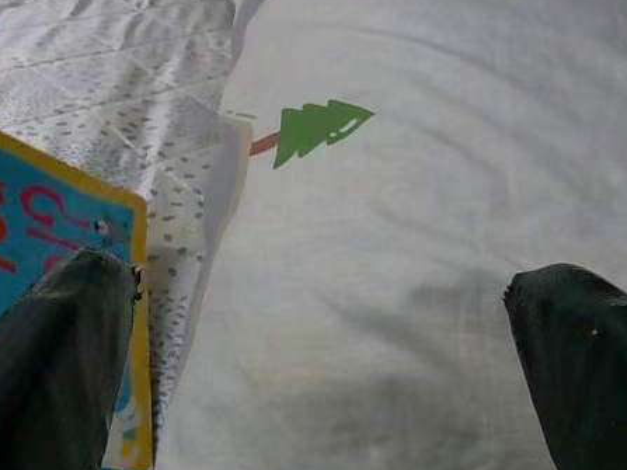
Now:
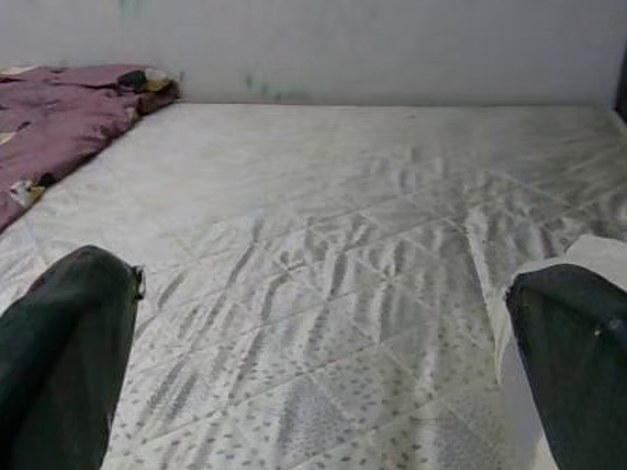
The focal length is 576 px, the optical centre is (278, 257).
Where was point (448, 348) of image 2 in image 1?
[194, 56]
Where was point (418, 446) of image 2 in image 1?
[149, 119]
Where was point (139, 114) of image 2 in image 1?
out of view
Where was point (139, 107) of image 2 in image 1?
out of view
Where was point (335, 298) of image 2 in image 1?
[75, 18]
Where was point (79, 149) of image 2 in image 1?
out of view
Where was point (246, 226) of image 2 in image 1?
out of view
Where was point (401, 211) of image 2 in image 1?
out of view
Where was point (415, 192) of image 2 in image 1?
out of view
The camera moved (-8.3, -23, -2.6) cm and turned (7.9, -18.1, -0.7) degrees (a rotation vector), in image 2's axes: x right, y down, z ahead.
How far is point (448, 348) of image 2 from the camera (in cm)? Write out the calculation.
In image 1: (194, 56)
Lens distortion: small
Corrected for the turn = (194, 56) rotated by (-7.9, 18.1, 0.7) degrees = (379, 141)
Parallax in y = 141 - 348 = -207 px
Pixels from centre = 141 - 257 = -116 px
Depth = (focal length * move down - pixels from centre * move ahead) / parallax = (576 * (-23) - (-116) * (-2.6)) / (-207) = (-13248 - 301.6) / (-207) = -13549.6 / (-207) = 65.5 cm
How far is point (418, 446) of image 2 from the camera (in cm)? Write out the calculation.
In image 1: (149, 119)
Lens distortion: small
Corrected for the turn = (149, 119) rotated by (-7.9, 18.1, 0.7) degrees = (335, 203)
Parallax in y = 203 - 446 = -243 px
Pixels from centre = 203 - 257 = -54 px
Depth = (focal length * move down - pixels from centre * move ahead) / parallax = (576 * (-23) - (-54) * (-2.6)) / (-243) = (-13248 - 140.4) / (-243) = -13388.4 / (-243) = 55.1 cm
